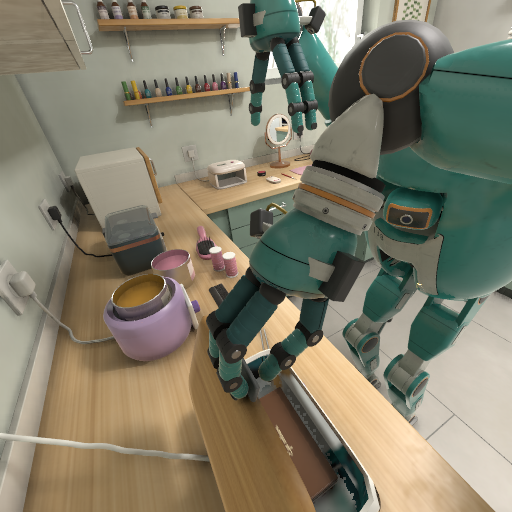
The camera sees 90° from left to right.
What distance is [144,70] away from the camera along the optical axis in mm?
1229

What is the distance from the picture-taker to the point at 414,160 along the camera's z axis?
0.525 m

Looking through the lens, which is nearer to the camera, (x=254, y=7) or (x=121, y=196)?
(x=254, y=7)

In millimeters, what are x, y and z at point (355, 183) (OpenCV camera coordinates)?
(61, -44, 155)

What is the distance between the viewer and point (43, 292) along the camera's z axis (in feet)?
2.023

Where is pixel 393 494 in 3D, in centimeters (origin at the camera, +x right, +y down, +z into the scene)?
(16.6, 28.8, 30.7)

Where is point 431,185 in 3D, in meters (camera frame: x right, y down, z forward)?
(0.350, -0.141, 0.507)

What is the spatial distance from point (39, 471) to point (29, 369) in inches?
6.54

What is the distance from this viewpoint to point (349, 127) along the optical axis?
14.5 cm

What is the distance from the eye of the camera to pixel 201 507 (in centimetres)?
31.4

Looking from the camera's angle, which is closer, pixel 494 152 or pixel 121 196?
pixel 494 152

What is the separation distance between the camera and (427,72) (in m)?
0.132

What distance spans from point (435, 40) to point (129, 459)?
0.540 metres

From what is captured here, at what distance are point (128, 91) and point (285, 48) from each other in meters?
1.168

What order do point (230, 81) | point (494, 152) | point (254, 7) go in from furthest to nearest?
1. point (230, 81)
2. point (254, 7)
3. point (494, 152)

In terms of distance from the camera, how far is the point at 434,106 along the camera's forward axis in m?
0.132

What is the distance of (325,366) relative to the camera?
453 millimetres

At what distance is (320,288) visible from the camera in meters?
0.176

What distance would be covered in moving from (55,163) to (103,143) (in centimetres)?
23.7

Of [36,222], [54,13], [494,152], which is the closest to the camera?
[494,152]

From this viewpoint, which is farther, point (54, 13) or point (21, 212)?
point (21, 212)

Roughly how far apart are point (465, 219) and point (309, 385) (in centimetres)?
43.4

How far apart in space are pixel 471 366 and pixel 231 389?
1634 millimetres
